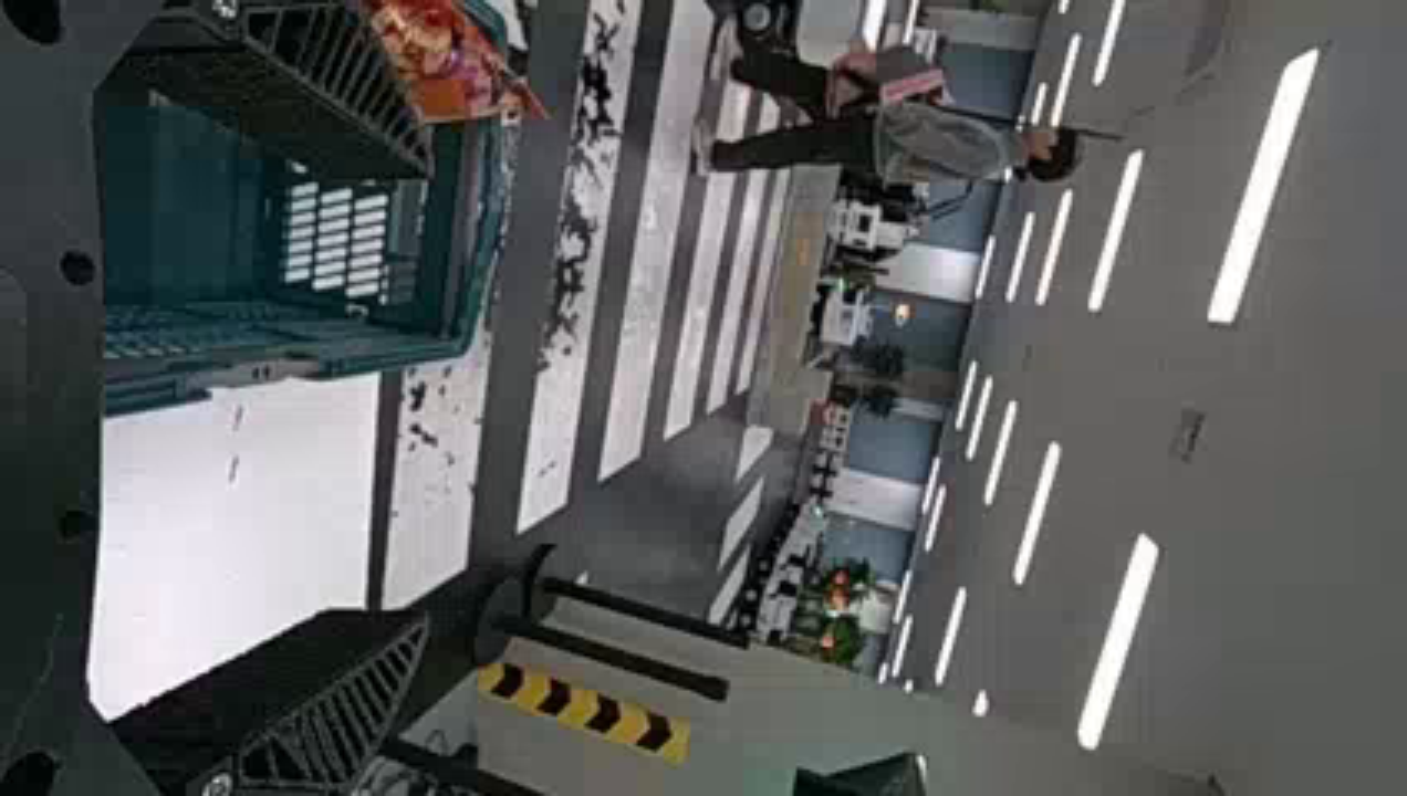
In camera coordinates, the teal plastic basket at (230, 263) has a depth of 446 mm.
